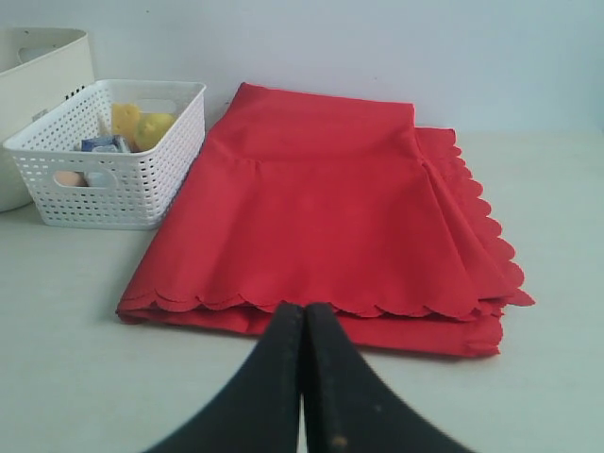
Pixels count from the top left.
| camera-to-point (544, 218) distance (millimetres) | 492 |
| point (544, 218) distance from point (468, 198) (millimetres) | 77 |
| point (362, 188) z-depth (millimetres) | 519 |
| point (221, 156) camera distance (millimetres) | 566 |
